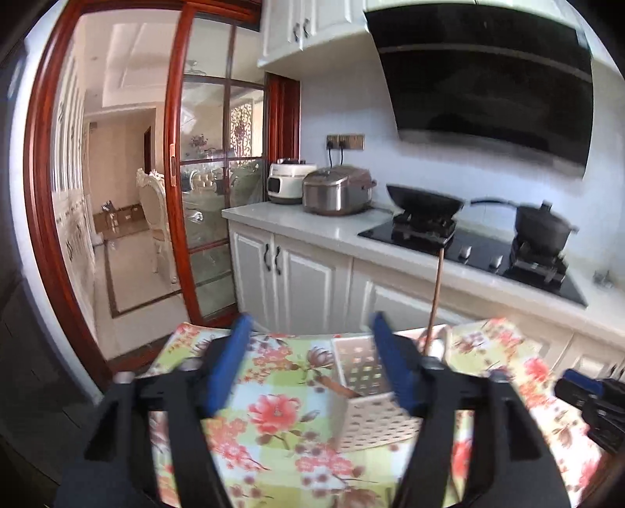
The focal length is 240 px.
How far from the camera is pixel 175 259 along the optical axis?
3.950 ft

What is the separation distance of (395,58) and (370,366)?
1046mm

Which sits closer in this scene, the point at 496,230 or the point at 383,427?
the point at 383,427

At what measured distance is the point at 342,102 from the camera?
1204 mm

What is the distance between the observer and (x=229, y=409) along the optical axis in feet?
0.968

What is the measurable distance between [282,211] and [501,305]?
0.984 m

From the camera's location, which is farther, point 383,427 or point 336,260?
point 336,260

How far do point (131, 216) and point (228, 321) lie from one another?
4613 mm

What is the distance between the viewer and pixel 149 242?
3148 mm

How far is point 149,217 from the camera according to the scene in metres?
1.998

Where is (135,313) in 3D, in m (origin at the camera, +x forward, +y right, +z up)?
(1.571, -1.459, -0.472)

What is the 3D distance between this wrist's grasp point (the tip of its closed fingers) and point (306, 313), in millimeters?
898

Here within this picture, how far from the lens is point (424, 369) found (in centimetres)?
7.5

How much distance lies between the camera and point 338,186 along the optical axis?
0.988 meters

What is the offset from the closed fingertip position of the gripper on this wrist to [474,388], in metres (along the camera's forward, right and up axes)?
(-0.068, 0.059, -0.012)

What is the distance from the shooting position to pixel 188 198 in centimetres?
118.5

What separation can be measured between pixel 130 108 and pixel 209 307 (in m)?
4.421

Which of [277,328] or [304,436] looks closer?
[304,436]

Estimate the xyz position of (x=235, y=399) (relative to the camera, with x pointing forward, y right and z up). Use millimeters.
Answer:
(314, -118, -221)

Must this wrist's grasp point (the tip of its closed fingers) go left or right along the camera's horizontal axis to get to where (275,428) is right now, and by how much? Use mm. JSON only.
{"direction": "left", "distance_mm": 51}

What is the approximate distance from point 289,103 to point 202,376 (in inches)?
67.01

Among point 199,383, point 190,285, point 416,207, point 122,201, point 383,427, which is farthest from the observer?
point 122,201

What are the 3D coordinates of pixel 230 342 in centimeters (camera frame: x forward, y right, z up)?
(9.4, -3.4, -3.6)

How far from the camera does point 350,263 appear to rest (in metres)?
0.774

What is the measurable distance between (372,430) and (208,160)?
1.414 meters

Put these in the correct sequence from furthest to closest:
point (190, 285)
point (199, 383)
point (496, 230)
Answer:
point (190, 285) > point (496, 230) > point (199, 383)

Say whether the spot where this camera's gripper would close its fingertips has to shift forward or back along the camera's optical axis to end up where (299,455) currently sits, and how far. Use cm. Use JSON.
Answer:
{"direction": "forward", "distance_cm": 10.4}
